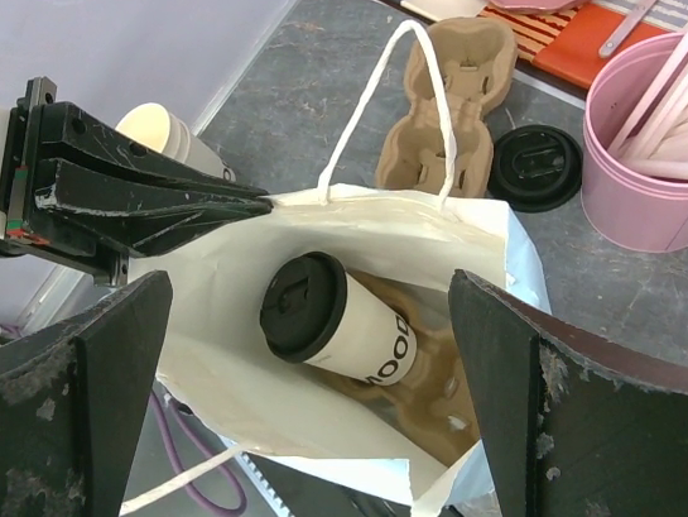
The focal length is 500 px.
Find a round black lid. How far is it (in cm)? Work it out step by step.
Pixel: (535, 175)
Edge pixels: (535, 125), (535, 211)
Size in the image = 211 - 125 = 86 px
Actual size ≈ 8.5 cm
Distance from the camera = focal length * actual size / size in the image = 500 * 8.5 / 86 = 49.4 cm
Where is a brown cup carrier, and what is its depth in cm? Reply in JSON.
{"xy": [476, 48], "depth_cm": 51.0}
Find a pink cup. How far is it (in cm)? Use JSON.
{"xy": [641, 212], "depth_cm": 34.0}
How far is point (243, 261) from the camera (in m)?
0.378
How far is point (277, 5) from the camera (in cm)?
73.6
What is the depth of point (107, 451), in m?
0.104
